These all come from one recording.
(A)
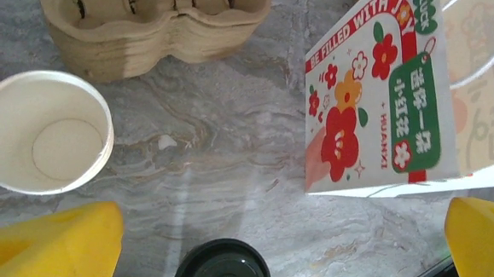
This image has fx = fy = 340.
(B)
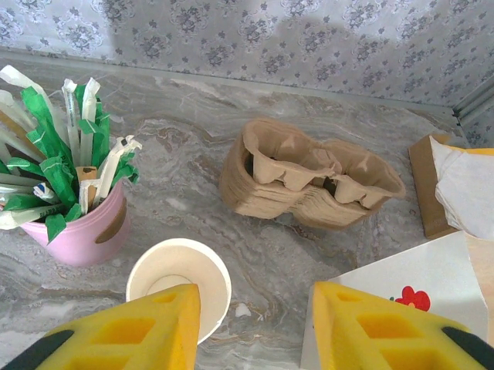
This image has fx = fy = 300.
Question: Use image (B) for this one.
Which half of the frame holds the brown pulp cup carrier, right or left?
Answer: right

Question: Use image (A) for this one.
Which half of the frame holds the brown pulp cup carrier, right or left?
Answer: left

